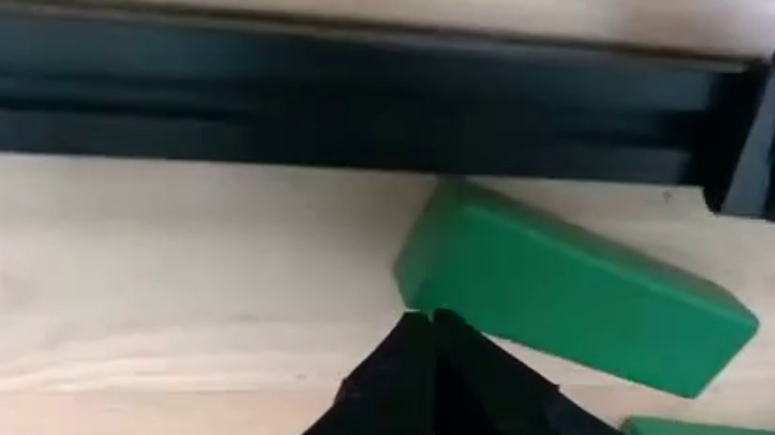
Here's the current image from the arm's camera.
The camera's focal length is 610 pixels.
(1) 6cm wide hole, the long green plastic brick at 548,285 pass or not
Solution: Yes
